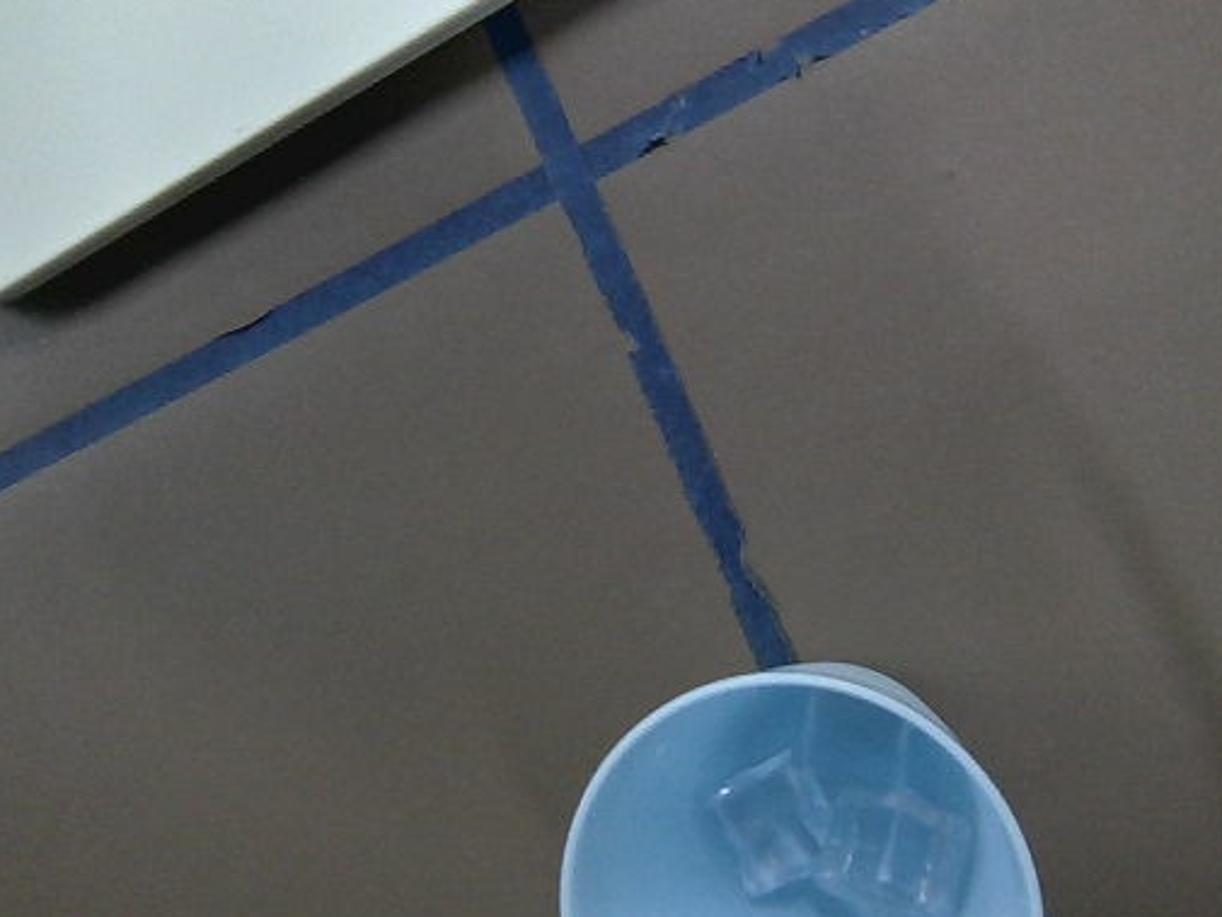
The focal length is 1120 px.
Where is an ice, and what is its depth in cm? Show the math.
Pixel: (775, 811)
Opposite edges: (755, 767), (799, 882)
Apparent size = sqrt((799 - 755)**2 + (882 - 767)**2) = 123 px
Actual size ~ 2.7 cm
Distance = focal length * actual size / apparent size = 1120 * 2.7 / 123 = 24.6 cm
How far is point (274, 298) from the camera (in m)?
0.29
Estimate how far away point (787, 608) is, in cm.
26.0
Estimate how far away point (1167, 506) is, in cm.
24.1
